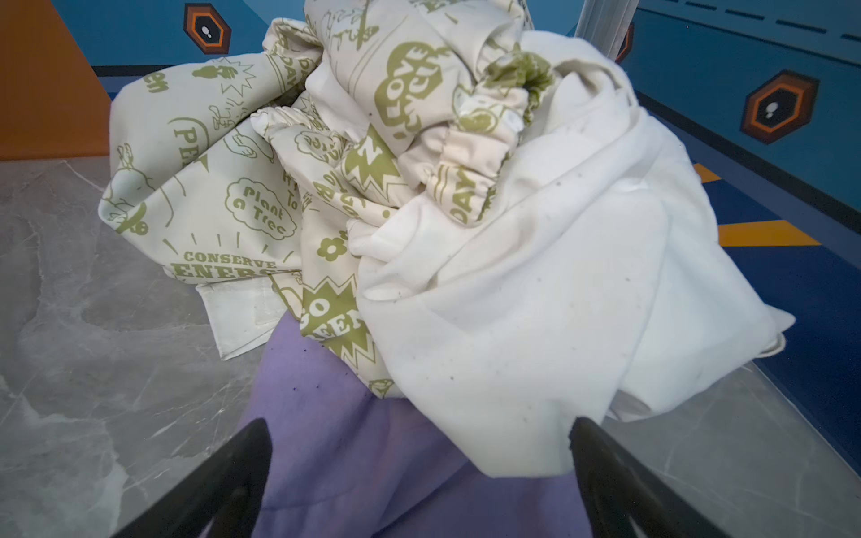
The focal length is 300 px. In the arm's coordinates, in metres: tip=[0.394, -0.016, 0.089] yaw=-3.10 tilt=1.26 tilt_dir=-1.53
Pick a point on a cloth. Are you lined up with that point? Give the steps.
Cloth: pixel (369, 473)
Spot straight below the gripper: (415, 482)
Gap right in the picture ≈ -0.022 m
Gap up in the picture ≈ 0.004 m
Picture right, in the arm's axes = (cos(yaw), sin(yaw)) = (cos(-3.10), sin(-3.10)) = (-0.999, -0.042)
Picture up, in the arm's axes = (-sin(yaw), cos(yaw)) = (0.042, -0.999)
Move = gap right × picture right + gap up × picture up = -0.022 × (-0.999, -0.042) + 0.004 × (0.042, -0.999) = (0.022, -0.003) m
Target = tip + move = (0.394, -0.016) + (0.022, -0.003) = (0.416, -0.019) m
Length of the move = √(0.022² + (-0.003)²) = 0.022 m
Lined up (within 0.02 m)? 0.022 ≥ 0.02, so no
